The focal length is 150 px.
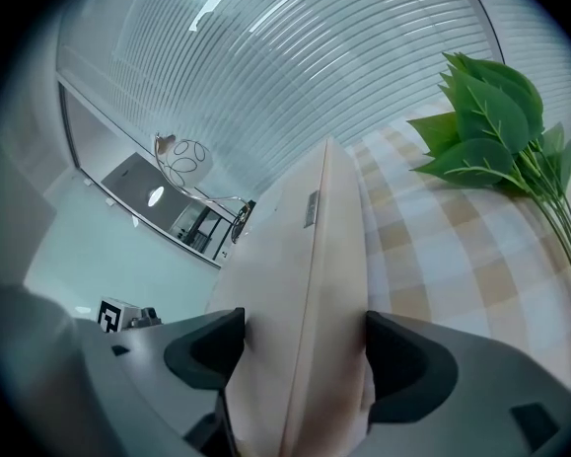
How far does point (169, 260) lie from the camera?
1.168 m

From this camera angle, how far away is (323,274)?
6.9cm

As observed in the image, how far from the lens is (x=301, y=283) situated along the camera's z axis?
70 mm

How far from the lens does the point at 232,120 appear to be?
390mm

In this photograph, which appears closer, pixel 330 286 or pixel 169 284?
pixel 330 286

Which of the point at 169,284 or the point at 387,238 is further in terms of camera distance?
the point at 169,284

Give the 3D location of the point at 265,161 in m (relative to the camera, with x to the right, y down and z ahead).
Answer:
(-0.067, -0.222, 0.473)

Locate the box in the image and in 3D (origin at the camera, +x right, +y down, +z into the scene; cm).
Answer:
(313, 281), at (1.3, 2.5, 6.6)

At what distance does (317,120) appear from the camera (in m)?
0.344

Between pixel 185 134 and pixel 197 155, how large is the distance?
22.3cm

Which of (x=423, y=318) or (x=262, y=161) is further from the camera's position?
(x=262, y=161)

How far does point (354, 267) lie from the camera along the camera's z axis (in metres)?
0.085

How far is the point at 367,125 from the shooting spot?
0.310 m

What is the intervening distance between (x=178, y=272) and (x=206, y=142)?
1233 millimetres

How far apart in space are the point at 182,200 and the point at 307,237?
3.883 meters

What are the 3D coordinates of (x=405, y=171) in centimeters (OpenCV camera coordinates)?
(16.7, -8.4, 16.5)

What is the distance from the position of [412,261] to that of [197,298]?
1.592 meters

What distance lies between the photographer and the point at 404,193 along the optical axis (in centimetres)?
14.9
